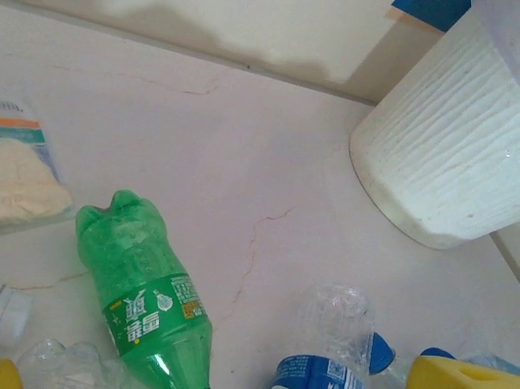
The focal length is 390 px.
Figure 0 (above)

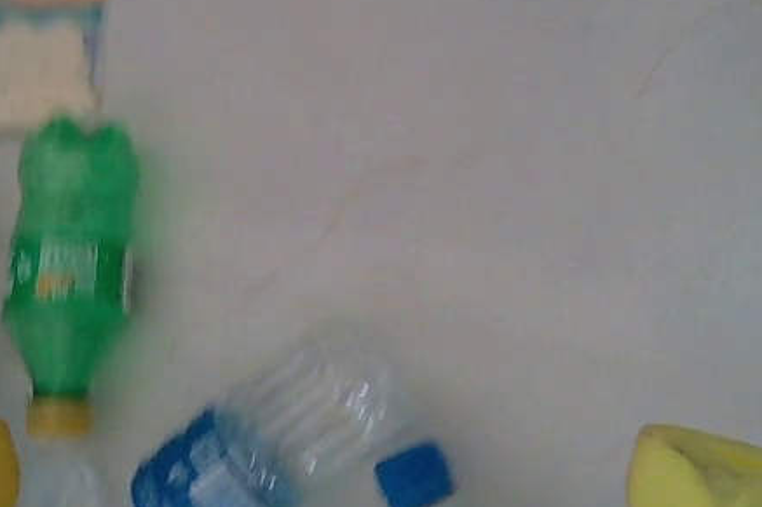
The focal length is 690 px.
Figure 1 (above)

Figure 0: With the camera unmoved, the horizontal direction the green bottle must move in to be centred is right.
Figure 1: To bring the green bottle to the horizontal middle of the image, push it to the right.
